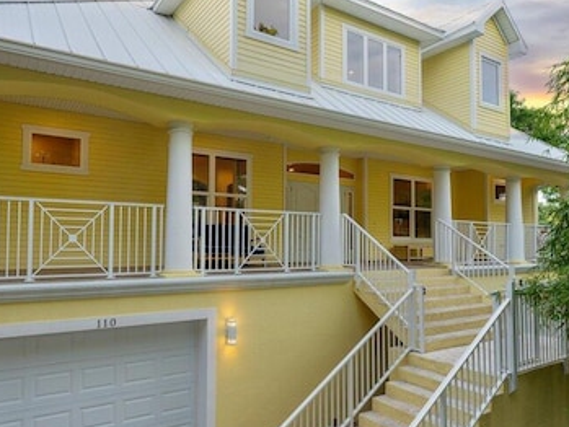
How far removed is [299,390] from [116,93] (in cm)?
518

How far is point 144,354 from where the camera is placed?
5.74 metres

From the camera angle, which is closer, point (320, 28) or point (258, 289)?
point (258, 289)

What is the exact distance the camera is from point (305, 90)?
7.88 m

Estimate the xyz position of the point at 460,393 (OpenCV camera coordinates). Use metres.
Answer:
(1.98, 2.07, 5.05)

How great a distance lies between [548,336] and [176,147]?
5.68m

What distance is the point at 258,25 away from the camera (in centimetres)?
756

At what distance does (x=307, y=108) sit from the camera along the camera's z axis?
6738 millimetres

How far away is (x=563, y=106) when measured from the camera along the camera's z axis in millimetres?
6432

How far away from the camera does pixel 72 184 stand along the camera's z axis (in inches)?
261

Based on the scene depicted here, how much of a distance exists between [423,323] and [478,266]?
3.89m

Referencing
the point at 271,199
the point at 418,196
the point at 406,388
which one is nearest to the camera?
the point at 406,388

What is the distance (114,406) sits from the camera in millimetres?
5488

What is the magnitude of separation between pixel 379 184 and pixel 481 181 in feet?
12.4

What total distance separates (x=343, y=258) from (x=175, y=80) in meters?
4.14

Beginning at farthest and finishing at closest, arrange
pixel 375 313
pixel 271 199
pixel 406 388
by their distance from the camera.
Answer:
1. pixel 271 199
2. pixel 375 313
3. pixel 406 388

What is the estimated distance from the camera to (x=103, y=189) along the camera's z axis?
22.5ft

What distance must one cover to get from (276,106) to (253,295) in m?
2.90

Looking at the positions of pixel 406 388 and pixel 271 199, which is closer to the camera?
pixel 406 388

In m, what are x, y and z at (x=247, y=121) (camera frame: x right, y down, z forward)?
(-0.62, -1.43, 6.55)

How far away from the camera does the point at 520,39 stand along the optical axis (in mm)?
12515

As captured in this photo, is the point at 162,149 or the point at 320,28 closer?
the point at 162,149

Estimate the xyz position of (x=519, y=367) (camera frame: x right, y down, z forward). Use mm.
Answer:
(2885, 1933, 5600)
